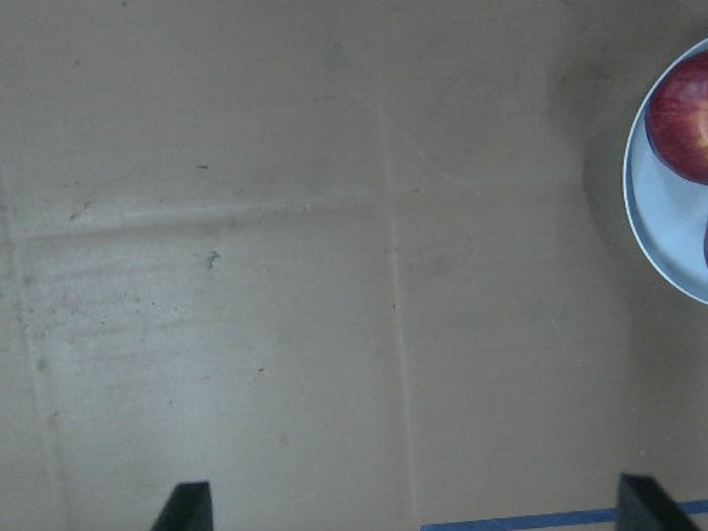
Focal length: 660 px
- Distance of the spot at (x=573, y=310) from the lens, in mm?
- approximately 443 millimeters
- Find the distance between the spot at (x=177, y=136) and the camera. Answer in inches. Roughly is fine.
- approximately 17 inches
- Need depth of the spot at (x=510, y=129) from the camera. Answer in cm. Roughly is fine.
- approximately 42 centimeters
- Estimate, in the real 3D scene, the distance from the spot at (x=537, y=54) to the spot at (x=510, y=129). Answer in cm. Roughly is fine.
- approximately 5 centimeters
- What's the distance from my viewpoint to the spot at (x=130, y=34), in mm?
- approximately 417 millimeters
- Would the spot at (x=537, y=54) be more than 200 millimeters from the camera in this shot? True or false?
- true
